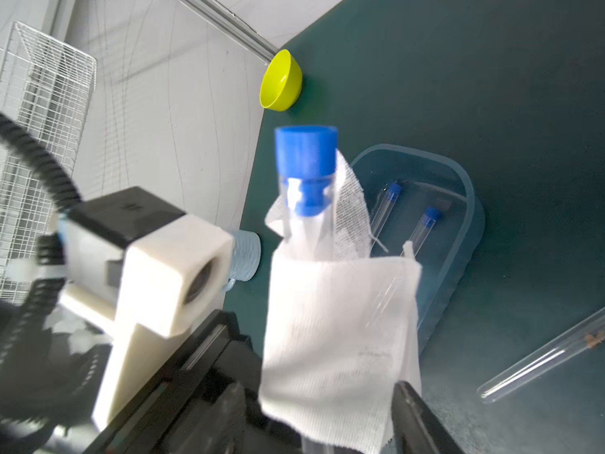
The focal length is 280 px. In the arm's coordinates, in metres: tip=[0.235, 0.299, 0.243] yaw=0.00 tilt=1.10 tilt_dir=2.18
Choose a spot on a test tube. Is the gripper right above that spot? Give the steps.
Test tube: pixel (506, 383)
Going straight down, the gripper lands at: (515, 375)
Gap right in the image ≈ -0.008 m
Gap up in the image ≈ -0.006 m
Image right, in the arm's axes = (cos(yaw), sin(yaw)) = (cos(0.00), sin(0.00)) = (1.000, 0.000)
Image up, in the arm's axes = (-sin(yaw), cos(yaw)) = (0.000, 1.000)
Move = gap right × image right + gap up × image up = -0.008 × (1.000, 0.000) + (-0.006) × (0.000, 1.000) = (-0.008, -0.006) m
Target = tip + move = (0.235, 0.299) + (-0.008, -0.006) = (0.227, 0.293) m
Length of the move = √((-0.008)² + (-0.006)²) = 0.010 m
Lined up (within 0.02 m)? 0.010 < 0.02, so yes
